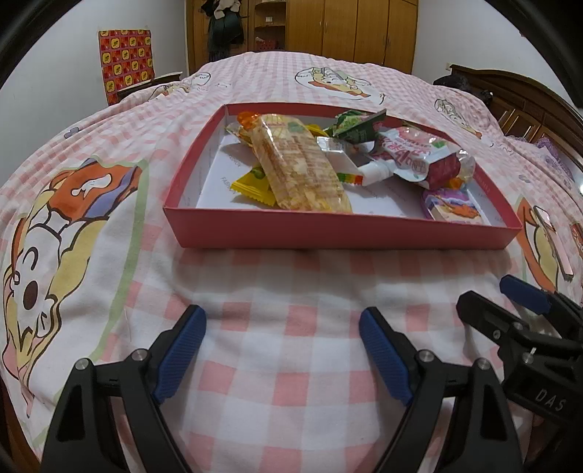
**Compute the depth of the spot at pixel (276, 392) in camera coordinates. [cm] Just the number.**
7.8

**Which is the closer of the two, the spot at pixel (399, 195) or the spot at pixel (288, 58)?**
spot at pixel (399, 195)

**Which has the larger depth value, the spot at pixel (361, 261) or the spot at pixel (223, 101)?**
spot at pixel (223, 101)

**Depth reading at the spot at pixel (273, 263) (cm)? Just the number.**
11.9

**the depth at the spot at pixel (254, 341) (cm)? Just the number.**
9.3

**How far do you reckon the spot at pixel (223, 101) is from the spot at pixel (254, 341) (cm)? Just the number.**
40.0

